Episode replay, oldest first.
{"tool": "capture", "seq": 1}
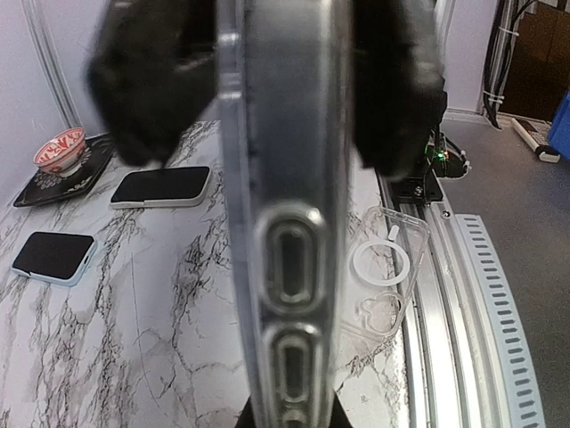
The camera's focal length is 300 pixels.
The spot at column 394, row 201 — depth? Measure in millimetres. 355 millimeters
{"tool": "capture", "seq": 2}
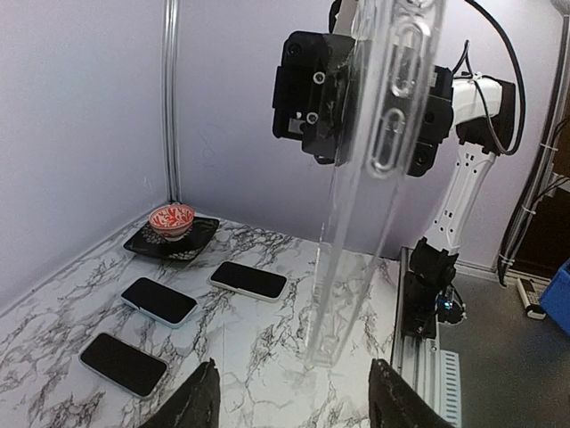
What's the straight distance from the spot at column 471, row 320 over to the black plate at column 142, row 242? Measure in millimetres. 763 millimeters
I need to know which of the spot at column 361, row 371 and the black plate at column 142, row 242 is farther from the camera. the black plate at column 142, row 242
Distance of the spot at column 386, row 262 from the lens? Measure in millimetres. 697 millimeters
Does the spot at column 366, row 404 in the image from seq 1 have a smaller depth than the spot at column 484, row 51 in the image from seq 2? yes
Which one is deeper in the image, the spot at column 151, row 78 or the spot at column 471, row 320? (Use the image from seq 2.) the spot at column 151, row 78
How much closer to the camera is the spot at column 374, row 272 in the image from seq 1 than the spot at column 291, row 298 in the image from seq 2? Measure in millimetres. 285 millimeters
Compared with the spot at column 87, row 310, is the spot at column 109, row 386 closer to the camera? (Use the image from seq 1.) yes
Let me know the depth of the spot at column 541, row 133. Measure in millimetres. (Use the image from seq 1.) 456 millimeters
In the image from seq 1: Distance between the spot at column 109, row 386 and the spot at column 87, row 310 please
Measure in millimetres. 95 millimeters
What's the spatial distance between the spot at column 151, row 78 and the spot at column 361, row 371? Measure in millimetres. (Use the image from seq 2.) 876 millimeters
